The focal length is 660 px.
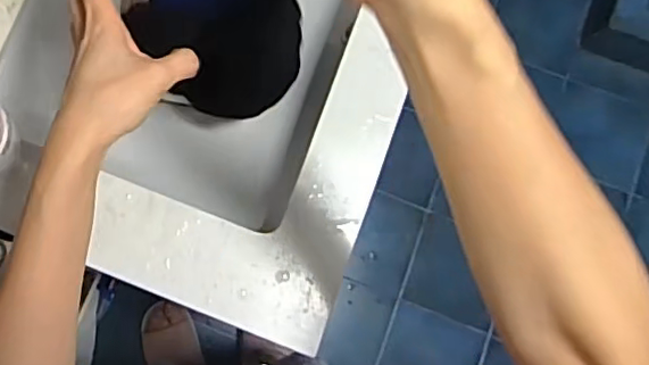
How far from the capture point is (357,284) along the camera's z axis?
1455 millimetres

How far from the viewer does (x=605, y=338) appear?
0.346 meters

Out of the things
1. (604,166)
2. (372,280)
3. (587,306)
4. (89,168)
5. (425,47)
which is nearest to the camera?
(425,47)

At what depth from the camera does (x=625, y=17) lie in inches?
60.47

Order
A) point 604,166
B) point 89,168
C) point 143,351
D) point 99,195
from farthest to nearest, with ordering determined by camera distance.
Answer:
1. point 604,166
2. point 143,351
3. point 99,195
4. point 89,168

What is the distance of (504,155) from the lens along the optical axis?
1.049 feet

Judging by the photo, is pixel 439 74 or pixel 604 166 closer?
pixel 439 74

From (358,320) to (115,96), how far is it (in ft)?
3.713

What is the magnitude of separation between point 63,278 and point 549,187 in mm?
268

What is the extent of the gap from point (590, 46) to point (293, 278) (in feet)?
4.138

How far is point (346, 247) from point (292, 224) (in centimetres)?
5.1

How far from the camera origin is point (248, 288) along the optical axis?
57.4 centimetres

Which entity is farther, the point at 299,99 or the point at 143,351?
the point at 143,351

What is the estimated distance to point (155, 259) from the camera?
0.559 metres

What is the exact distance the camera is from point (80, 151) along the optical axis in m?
0.378

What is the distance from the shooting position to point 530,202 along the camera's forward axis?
12.96 inches

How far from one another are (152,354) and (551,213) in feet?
3.607

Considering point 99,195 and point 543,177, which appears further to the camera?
point 99,195

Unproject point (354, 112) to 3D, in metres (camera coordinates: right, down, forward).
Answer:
(0.022, -0.064, 0.613)

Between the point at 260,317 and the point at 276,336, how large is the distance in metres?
0.020

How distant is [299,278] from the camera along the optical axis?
58.1cm

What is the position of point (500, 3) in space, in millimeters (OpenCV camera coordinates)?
(405, -432, 1685)

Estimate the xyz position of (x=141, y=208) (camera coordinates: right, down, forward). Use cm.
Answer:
(-16.2, 2.4, 56.0)
